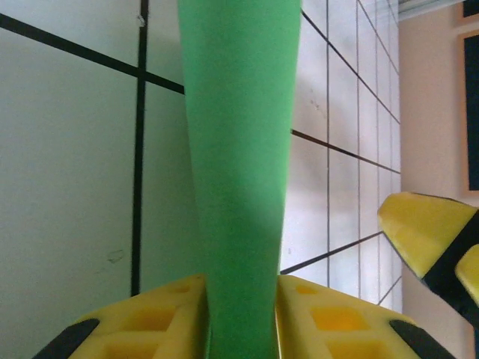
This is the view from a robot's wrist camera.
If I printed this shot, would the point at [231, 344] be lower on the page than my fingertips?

yes

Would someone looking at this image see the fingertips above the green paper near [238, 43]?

no

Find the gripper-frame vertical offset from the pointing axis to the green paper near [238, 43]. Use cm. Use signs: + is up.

+7.1

